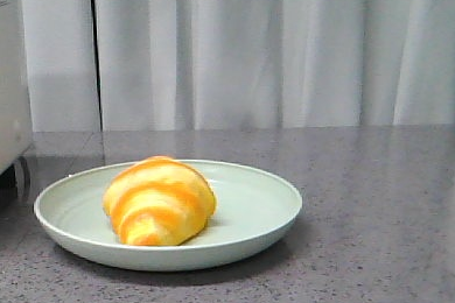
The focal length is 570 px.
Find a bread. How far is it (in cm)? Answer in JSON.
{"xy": [160, 202], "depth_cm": 38.9}
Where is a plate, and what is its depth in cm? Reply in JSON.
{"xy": [258, 205], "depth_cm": 46.0}
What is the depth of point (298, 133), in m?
0.727
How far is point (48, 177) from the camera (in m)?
0.580
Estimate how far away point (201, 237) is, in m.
0.413
